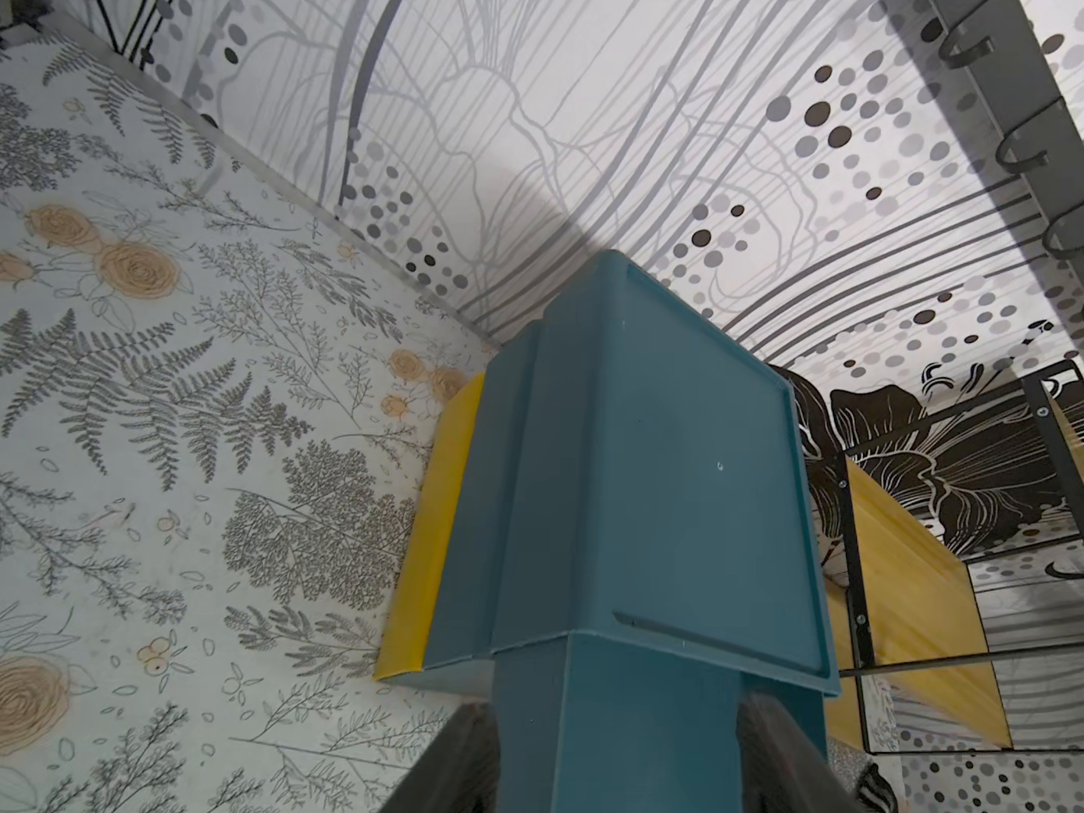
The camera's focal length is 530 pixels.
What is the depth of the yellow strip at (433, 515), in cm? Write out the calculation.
Actual size ≈ 19.7 cm
Opposite edges: (397, 674), (463, 388)
Size in the image = √((463 − 397)² + (674 − 388)²) = 294 px
Distance = focal length × actual size ÷ size in the image = 530 × 19.7 ÷ 294 = 35.5 cm
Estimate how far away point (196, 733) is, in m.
0.282
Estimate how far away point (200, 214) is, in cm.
37.9
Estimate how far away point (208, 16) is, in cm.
36.6
